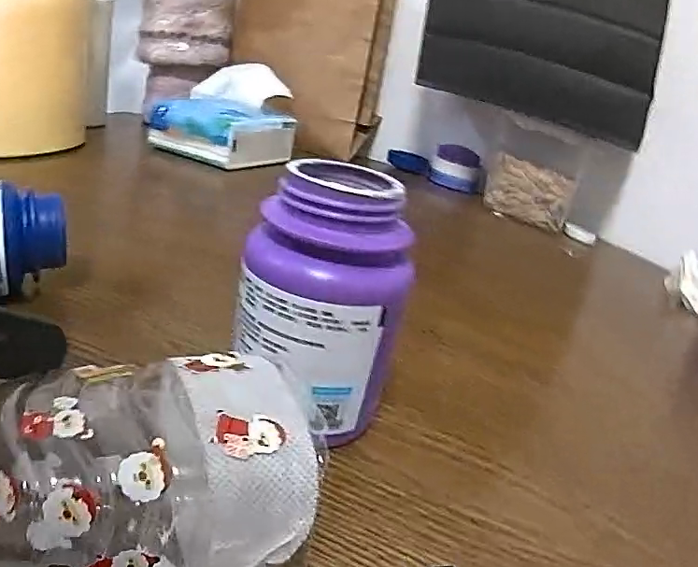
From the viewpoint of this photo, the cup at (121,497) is 4.2 inches away.
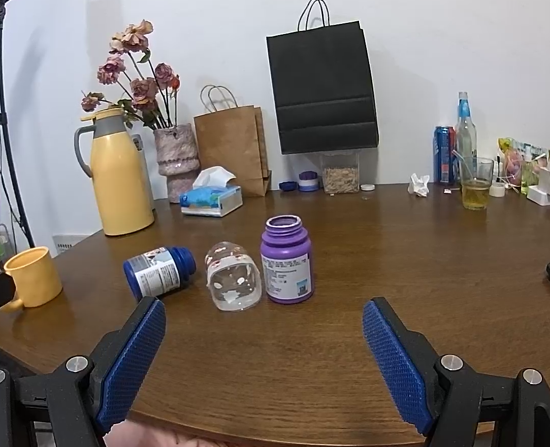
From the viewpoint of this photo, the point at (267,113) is 35.2 inches away.
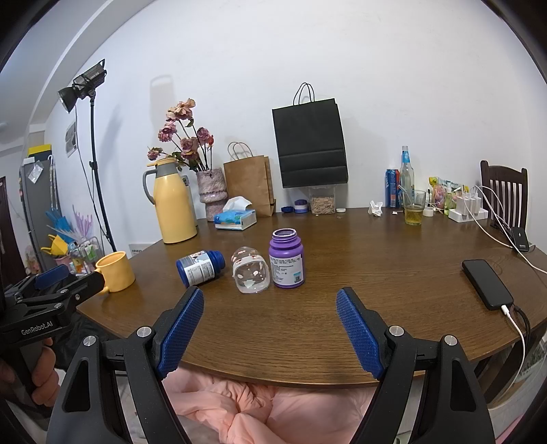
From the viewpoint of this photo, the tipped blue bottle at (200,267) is 15.8 inches away.
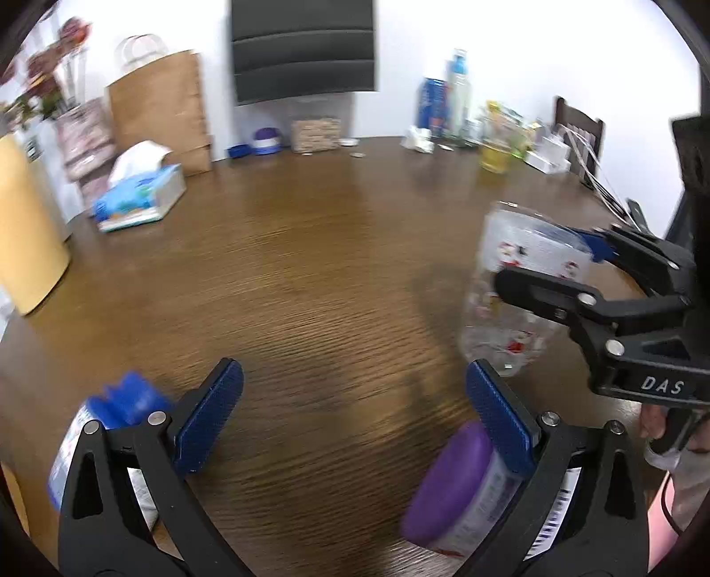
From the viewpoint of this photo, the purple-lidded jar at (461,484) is 2.9 inches away.
